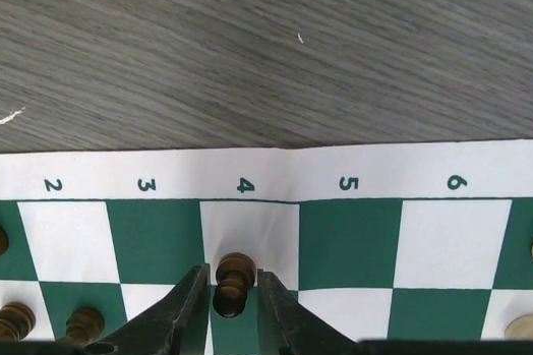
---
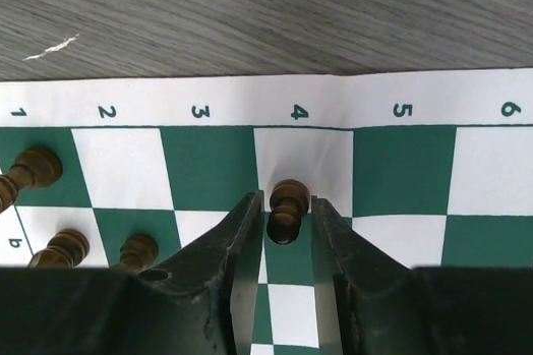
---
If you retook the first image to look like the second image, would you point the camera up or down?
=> Down.
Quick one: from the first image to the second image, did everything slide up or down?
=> Up.
